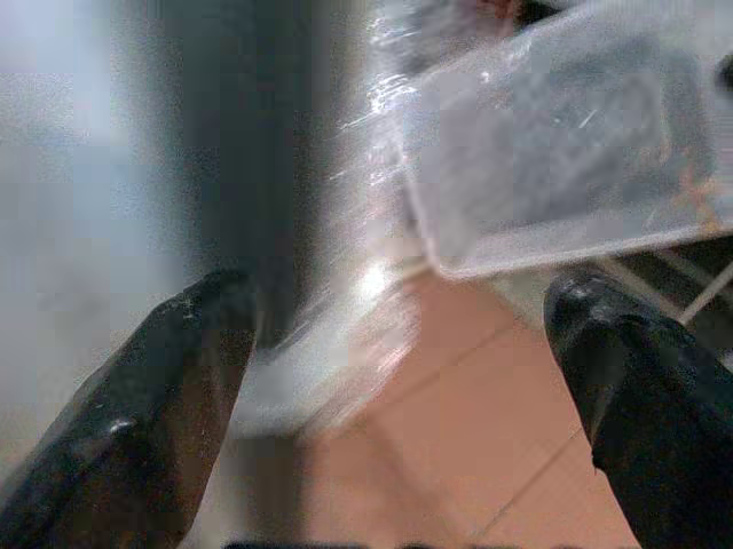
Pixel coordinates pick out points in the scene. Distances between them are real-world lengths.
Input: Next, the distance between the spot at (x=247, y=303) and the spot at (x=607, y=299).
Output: 2.7 inches
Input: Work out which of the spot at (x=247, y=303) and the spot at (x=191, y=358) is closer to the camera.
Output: the spot at (x=191, y=358)
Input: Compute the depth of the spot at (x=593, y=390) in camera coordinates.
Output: 3.2 inches
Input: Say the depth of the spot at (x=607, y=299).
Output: 3.3 inches
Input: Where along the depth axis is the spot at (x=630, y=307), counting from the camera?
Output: 3.1 inches
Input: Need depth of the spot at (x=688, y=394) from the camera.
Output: 2.4 inches
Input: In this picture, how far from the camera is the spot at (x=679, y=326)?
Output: 2.9 inches
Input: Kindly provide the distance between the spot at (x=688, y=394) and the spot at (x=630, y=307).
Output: 0.8 inches
